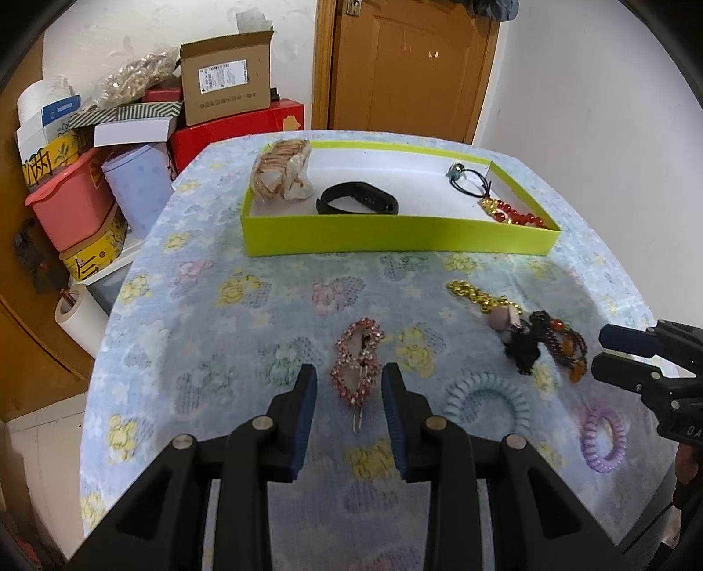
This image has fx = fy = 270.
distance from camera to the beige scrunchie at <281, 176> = 181 mm
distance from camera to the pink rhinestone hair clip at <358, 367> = 131 mm
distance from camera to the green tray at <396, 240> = 184 mm
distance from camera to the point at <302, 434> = 79 mm
